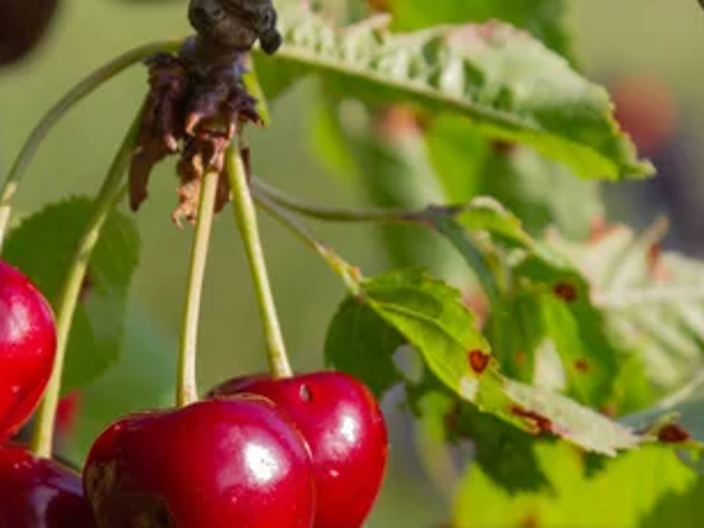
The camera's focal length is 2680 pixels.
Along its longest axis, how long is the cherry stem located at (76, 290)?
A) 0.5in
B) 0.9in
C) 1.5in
C) 1.5in
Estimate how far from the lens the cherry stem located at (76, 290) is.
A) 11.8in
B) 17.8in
A) 11.8in
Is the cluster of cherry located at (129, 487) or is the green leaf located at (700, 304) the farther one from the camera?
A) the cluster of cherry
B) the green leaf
B) the green leaf
